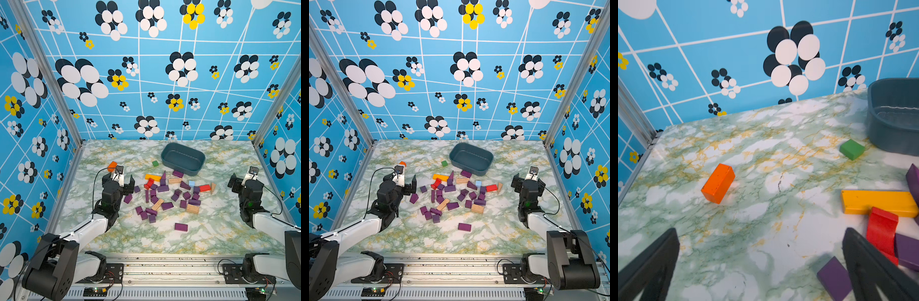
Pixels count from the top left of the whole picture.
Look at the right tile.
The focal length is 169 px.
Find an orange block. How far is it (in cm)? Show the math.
Pixel: (718, 183)
Opposite edges: (709, 177), (728, 188)
Apparent size = √((728 − 709)² + (188 − 177)²) = 22 px
Physical size ≈ 3.9 cm
Depth = focal length × physical size ÷ apparent size = 169 × 3.9 ÷ 22 = 30.0 cm
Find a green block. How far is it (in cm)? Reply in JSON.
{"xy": [851, 149], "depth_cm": 31.3}
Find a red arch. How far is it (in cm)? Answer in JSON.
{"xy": [881, 229], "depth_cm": 21.3}
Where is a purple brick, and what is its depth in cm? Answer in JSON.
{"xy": [833, 276], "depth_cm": 19.1}
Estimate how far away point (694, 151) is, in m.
0.408
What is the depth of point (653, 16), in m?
0.362
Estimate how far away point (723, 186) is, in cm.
29.8
